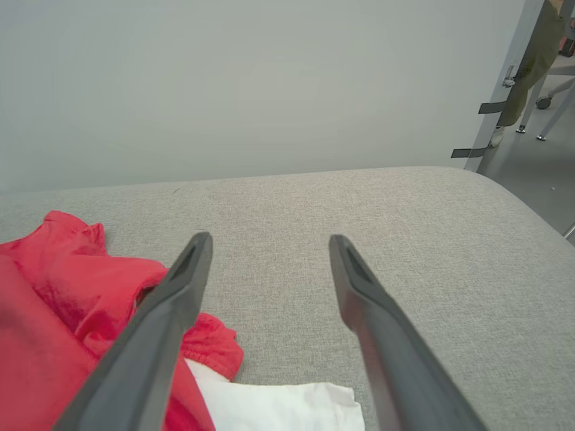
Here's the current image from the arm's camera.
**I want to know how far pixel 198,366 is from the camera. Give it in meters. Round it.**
0.19 m.

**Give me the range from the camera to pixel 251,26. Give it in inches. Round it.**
19 in.

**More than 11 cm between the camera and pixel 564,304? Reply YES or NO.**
YES.

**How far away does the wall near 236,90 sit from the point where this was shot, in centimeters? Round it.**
54 cm.

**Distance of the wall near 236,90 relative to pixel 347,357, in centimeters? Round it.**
49 cm.

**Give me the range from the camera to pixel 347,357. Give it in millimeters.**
217 mm.

